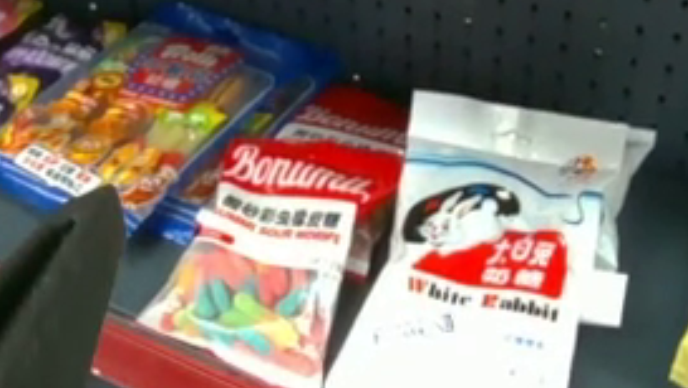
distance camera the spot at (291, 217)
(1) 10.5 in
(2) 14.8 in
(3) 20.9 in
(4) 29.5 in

3

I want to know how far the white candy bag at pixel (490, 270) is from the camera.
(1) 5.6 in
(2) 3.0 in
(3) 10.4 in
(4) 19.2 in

4

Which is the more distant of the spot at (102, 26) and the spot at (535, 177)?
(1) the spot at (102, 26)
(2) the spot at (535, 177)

1

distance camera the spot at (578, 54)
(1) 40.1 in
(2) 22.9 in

2

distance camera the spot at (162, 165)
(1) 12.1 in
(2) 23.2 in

2

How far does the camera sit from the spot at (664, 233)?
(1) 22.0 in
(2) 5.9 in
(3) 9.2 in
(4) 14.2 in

1

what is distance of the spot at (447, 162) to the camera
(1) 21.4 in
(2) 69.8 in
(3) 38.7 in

1

